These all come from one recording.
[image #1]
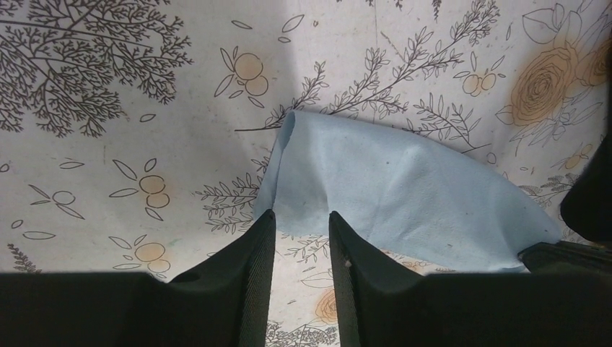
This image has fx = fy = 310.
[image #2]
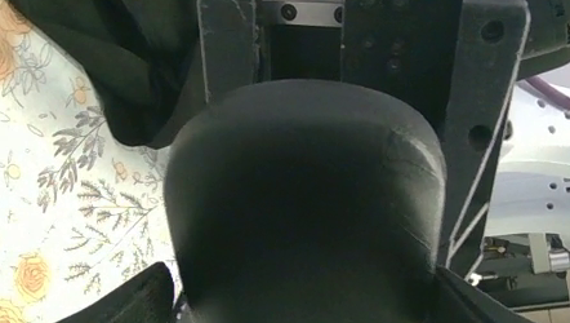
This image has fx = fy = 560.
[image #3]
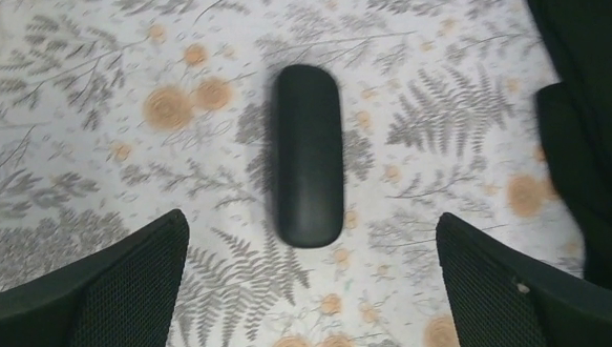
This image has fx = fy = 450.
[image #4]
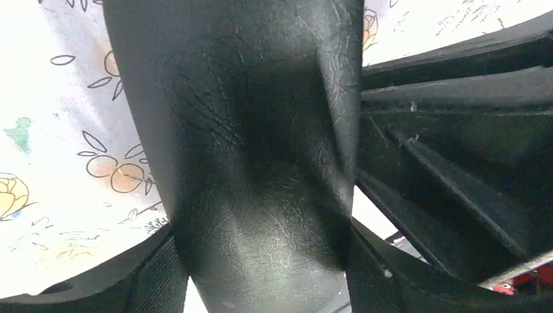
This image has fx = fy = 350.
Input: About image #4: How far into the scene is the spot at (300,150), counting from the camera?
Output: 94 mm
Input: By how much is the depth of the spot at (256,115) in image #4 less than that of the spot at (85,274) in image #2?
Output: 285 mm
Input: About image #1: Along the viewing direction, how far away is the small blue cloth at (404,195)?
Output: 150 mm
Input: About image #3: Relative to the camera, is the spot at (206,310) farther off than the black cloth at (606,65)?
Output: No
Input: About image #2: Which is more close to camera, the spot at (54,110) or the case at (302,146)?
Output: The case at (302,146)
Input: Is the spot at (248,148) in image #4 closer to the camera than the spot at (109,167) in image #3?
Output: Yes
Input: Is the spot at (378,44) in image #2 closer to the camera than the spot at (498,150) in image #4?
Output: No
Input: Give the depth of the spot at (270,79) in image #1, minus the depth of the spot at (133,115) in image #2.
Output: -327 mm
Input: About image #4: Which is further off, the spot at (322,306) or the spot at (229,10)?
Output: The spot at (322,306)
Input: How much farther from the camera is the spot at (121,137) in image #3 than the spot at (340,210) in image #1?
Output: 221 mm
